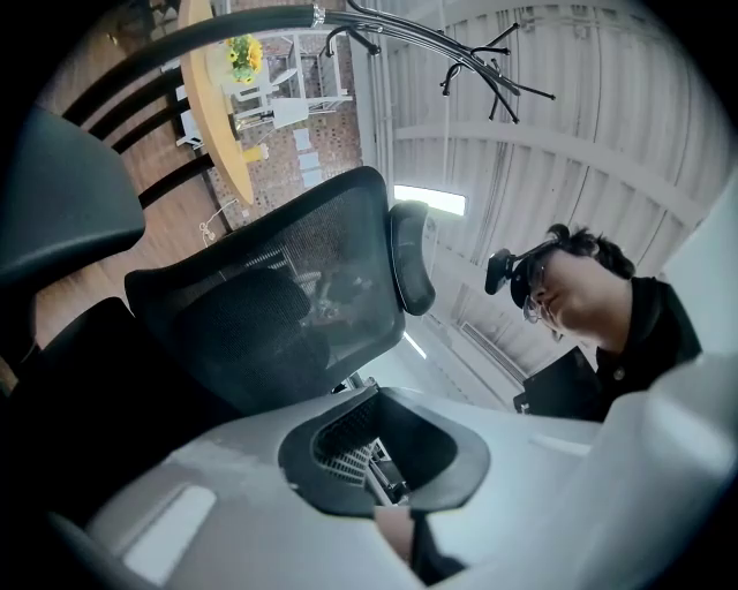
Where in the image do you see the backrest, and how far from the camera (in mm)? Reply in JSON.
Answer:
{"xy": [277, 311], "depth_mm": 291}

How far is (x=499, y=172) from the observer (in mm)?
1314

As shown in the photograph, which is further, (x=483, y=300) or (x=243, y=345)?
(x=483, y=300)

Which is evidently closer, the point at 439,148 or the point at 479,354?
the point at 439,148

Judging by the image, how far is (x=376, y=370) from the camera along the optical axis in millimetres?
4197

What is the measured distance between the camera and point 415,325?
360.9 centimetres

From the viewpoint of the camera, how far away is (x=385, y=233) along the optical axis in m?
0.416

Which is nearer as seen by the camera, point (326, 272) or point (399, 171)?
point (326, 272)

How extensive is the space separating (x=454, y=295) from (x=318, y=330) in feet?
8.805

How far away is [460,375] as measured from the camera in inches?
122.92

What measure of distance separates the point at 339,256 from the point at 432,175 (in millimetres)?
2416

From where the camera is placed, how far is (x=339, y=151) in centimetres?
208.6

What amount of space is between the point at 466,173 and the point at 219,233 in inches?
120.62

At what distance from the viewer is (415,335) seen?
3.776 metres

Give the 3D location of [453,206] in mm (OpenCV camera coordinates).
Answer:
(777, -902, 1476)

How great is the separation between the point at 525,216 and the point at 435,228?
0.999m

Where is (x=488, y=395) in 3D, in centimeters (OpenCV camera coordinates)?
(182.3, 151.6, 226.3)

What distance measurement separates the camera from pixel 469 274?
6.829ft
